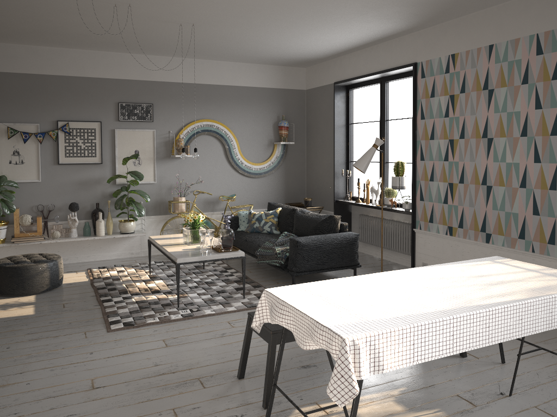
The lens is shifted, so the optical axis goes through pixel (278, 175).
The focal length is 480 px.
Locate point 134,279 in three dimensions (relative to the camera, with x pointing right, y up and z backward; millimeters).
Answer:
(-1732, -1251, -5795)

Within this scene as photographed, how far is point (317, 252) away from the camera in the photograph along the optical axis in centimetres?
535

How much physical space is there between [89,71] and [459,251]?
541 centimetres

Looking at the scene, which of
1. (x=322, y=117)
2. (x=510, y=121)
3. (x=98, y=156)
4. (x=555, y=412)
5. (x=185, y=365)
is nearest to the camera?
(x=555, y=412)

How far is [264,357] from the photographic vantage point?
364 centimetres

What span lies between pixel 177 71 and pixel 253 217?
8.31 ft

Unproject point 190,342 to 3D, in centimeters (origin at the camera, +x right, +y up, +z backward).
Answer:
(-72, -136, -392)

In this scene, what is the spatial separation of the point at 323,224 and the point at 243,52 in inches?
112

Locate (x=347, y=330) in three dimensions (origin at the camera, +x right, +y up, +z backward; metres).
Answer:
(0.30, -0.66, -2.05)

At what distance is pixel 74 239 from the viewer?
21.4 ft

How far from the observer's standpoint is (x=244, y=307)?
15.6ft

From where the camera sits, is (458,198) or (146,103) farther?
(146,103)

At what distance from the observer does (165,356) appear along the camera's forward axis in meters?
3.65

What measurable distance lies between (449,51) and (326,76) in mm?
2621

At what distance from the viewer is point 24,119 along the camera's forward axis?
647 cm

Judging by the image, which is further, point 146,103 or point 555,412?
point 146,103

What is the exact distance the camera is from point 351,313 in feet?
7.47

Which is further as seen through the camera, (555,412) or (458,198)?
(458,198)

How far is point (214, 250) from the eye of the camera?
5.10 metres

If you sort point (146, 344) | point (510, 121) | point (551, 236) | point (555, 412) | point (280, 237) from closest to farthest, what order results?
point (555, 412) < point (146, 344) < point (551, 236) < point (510, 121) < point (280, 237)

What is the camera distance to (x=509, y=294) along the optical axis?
2.57 m

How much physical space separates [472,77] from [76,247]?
18.4 feet

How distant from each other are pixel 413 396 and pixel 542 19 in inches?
137
